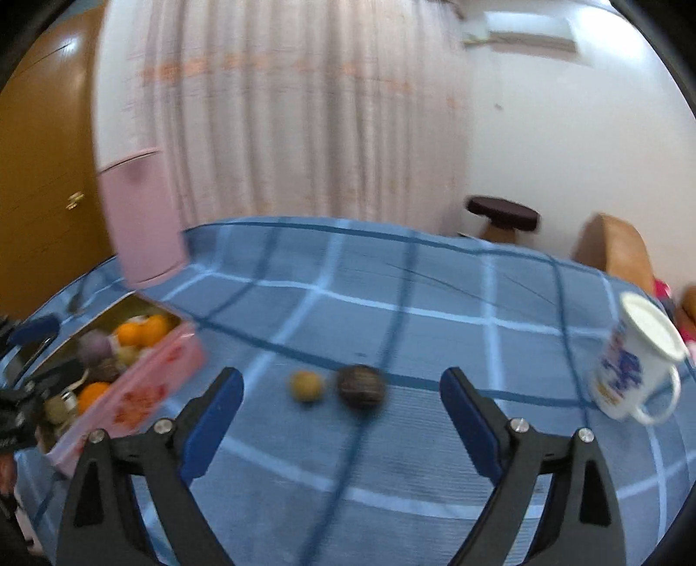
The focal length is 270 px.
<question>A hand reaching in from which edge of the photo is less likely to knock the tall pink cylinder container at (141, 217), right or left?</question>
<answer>right</answer>
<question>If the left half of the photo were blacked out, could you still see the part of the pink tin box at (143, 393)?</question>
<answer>no</answer>
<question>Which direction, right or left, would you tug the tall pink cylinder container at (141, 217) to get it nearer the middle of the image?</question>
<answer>right</answer>
